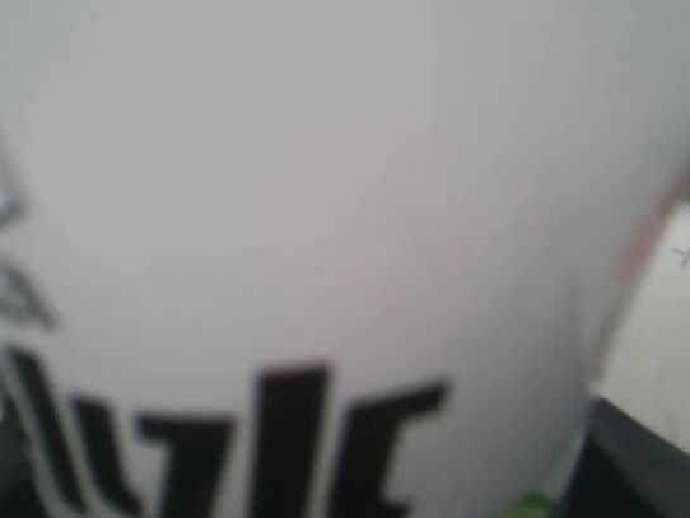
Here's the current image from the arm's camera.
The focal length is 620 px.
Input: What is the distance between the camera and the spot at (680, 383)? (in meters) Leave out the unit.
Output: 0.148
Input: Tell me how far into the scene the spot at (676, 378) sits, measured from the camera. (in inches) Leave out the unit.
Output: 5.9
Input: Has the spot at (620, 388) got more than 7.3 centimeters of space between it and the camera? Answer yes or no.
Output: Yes
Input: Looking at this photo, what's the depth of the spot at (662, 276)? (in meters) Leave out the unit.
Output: 0.169
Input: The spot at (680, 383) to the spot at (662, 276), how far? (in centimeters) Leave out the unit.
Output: 3.2
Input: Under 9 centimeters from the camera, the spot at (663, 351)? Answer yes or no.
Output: No
